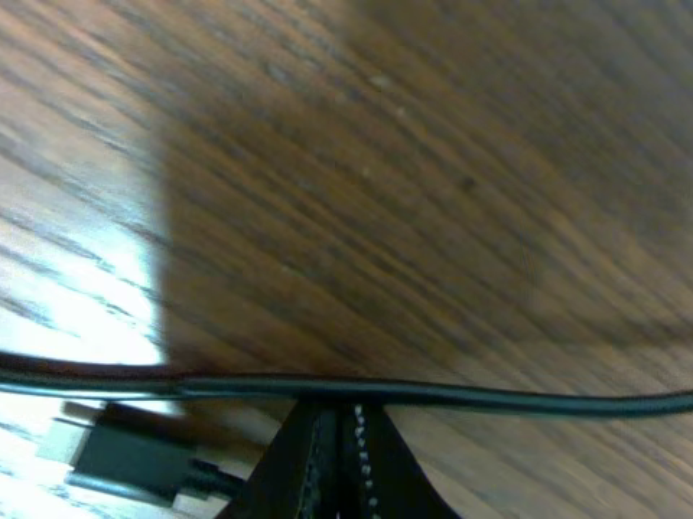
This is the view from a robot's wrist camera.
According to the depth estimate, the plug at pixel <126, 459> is 87 mm from the camera.
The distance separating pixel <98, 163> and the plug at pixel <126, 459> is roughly 54 mm.
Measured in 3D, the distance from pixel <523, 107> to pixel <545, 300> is 39 mm.
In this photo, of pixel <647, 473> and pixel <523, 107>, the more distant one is pixel <647, 473>.
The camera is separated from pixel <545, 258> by 94 mm.
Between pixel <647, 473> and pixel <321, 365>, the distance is 87 mm.
